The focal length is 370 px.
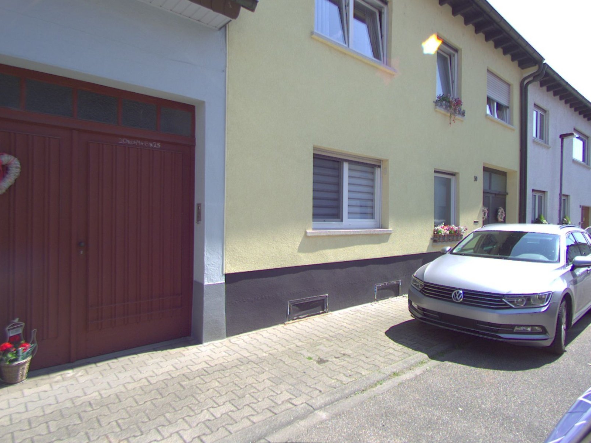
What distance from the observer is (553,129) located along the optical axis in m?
13.2

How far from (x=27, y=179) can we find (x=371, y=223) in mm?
5208

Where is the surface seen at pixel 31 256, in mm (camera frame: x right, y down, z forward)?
(-2535, 320, 3520)

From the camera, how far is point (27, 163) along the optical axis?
3510 millimetres

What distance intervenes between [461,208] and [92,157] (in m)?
7.86

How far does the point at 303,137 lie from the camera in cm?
541

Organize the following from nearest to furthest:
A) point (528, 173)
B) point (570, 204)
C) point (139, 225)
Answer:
1. point (139, 225)
2. point (528, 173)
3. point (570, 204)

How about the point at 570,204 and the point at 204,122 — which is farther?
the point at 570,204

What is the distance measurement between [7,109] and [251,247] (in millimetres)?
2886

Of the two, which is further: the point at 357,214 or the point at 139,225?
the point at 357,214

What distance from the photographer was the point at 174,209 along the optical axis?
447cm

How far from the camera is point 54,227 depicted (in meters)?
3.66

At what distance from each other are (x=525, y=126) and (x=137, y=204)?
11643mm

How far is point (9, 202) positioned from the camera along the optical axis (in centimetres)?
341

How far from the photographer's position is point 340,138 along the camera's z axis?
5950 mm

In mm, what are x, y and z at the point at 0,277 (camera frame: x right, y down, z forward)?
(-2718, 497, 3387)

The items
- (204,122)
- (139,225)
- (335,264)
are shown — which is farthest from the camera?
(335,264)

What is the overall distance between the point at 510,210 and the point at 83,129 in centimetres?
1161

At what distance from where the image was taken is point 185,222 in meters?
4.58

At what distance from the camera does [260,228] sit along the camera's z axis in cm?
496

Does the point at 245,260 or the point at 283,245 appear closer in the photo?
the point at 245,260

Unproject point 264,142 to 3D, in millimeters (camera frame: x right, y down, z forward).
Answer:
(-426, -1031, 4963)

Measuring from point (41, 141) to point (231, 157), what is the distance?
1973 millimetres
